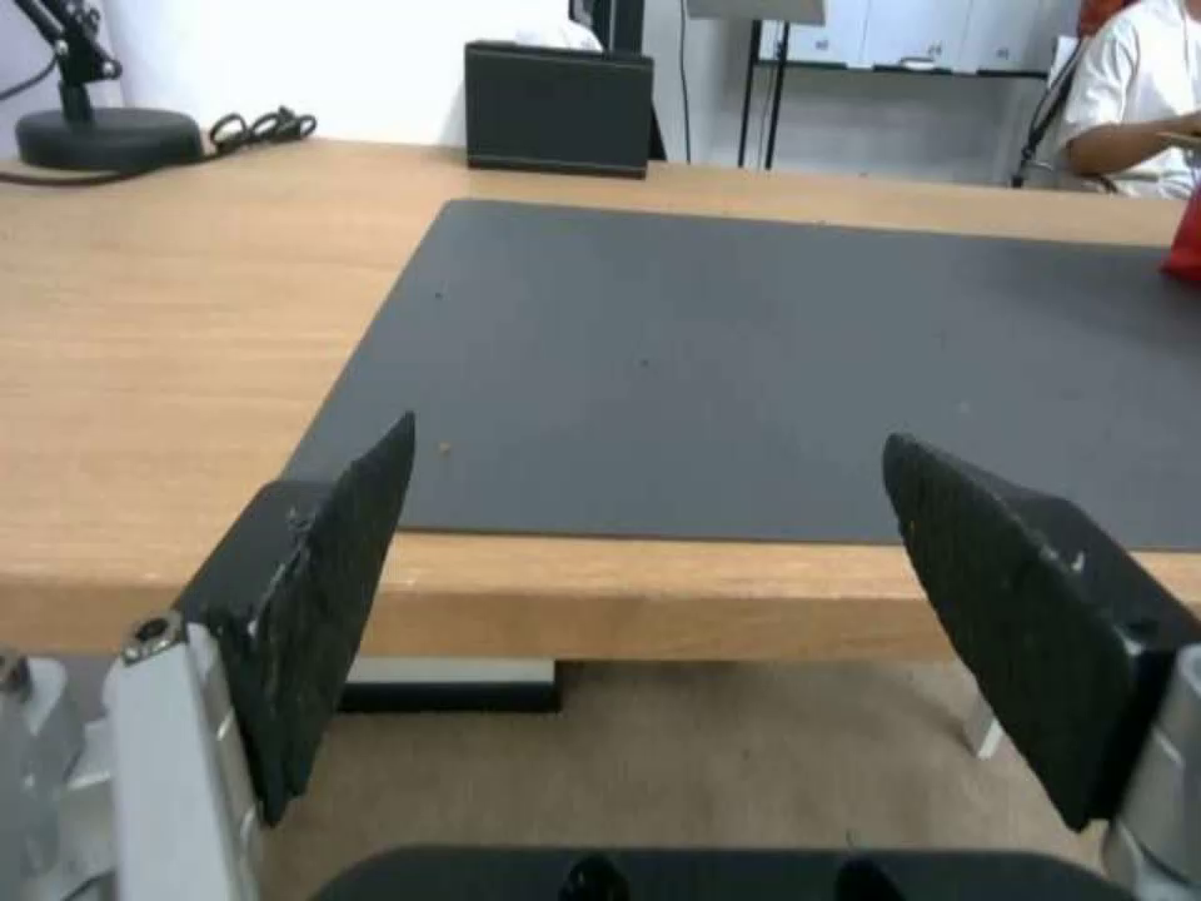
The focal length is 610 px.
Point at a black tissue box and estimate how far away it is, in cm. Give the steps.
Pixel: (548, 110)
Opposite edges: (466, 103), (650, 115)
Apparent size = sqrt((650 - 466)**2 + (115 - 103)**2) = 184 px
Real size ~ 19.8 cm
Distance from the camera = focal length * real size / apparent size = 610 * 19.8 / 184 = 65.6 cm
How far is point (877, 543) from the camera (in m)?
0.239
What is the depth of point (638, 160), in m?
0.676
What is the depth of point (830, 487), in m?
0.259
